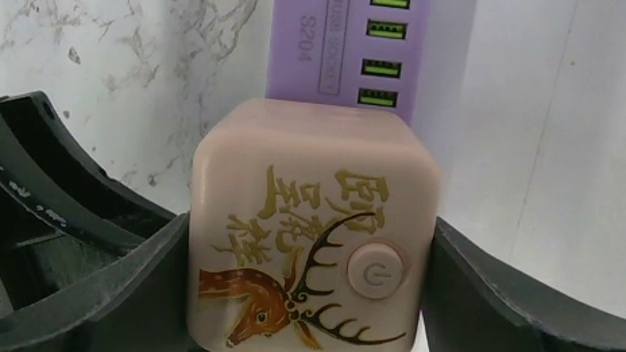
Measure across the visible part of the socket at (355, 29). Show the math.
Actual size ≈ 5.0 cm
Opposite edges: (272, 17), (424, 39)
Apparent size = √((424 − 272)² + (39 − 17)²) = 154 px
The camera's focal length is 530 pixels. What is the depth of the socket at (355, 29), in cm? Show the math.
Distance from the camera = focal length × actual size / apparent size = 530 × 5.0 / 154 = 17.2 cm
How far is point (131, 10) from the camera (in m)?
0.259
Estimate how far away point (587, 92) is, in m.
0.170
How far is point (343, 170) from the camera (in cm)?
11.4
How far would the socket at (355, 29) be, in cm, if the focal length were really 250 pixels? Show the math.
Distance from the camera = focal length × actual size / apparent size = 250 × 5.0 / 154 = 8.1 cm
